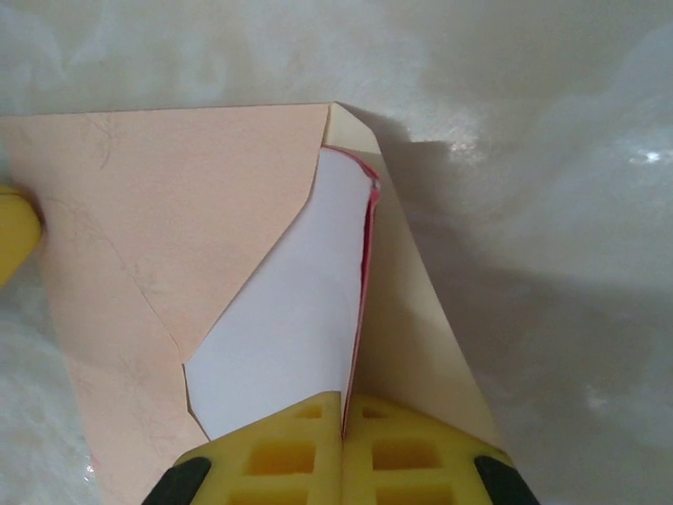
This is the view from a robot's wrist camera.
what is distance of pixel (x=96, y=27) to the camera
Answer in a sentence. The depth at pixel (x=96, y=27) is 4.0 inches.
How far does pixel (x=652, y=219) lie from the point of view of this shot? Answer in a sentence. The depth at pixel (x=652, y=219) is 2.8 inches.
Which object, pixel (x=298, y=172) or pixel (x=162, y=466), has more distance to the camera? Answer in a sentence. Comparing how far pixel (x=298, y=172) and pixel (x=162, y=466) are from the camera, the farther is pixel (x=162, y=466).
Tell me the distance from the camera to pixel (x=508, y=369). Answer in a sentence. The distance from the camera to pixel (x=508, y=369) comes out to 3.6 inches.
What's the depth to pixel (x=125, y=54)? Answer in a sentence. The estimated depth of pixel (x=125, y=54) from the camera is 4.0 inches.
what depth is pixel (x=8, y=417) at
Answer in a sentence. The z-distance from the camera to pixel (x=8, y=417) is 7.4 inches.
